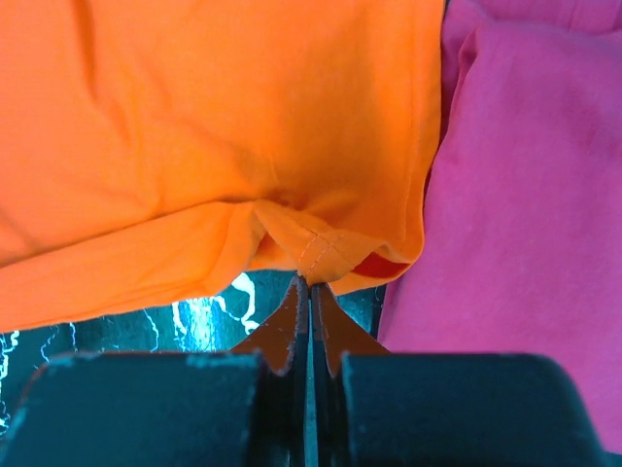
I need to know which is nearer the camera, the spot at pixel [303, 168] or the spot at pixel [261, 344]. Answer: the spot at pixel [261, 344]
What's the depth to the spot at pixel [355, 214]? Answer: 23.1 centimeters
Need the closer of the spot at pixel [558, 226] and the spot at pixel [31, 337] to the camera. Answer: the spot at pixel [558, 226]
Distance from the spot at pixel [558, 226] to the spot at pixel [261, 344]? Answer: 15.7 centimeters
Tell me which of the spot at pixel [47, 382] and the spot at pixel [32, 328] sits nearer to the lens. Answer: the spot at pixel [47, 382]
